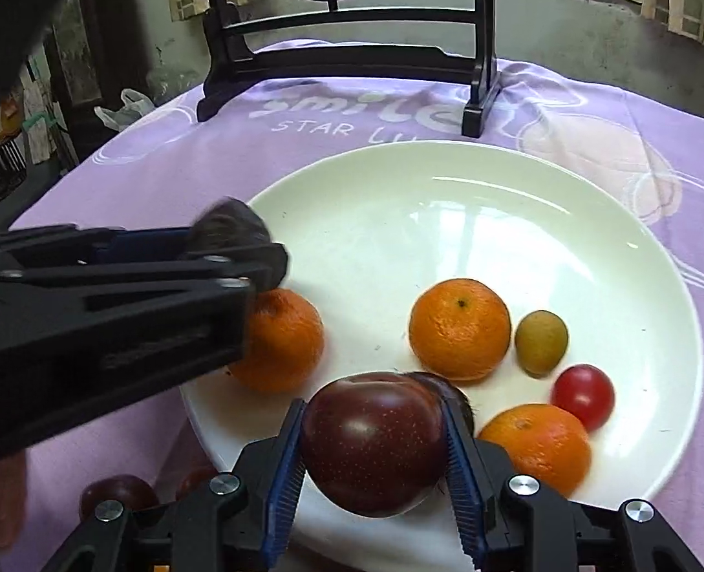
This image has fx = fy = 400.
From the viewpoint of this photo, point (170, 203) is 31 cm away.
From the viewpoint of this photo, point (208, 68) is 123 cm away.
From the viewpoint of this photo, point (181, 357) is 8 cm away.
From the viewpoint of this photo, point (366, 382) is 10 cm away.
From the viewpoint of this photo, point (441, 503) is 13 cm away.
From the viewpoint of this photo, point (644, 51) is 63 cm away.
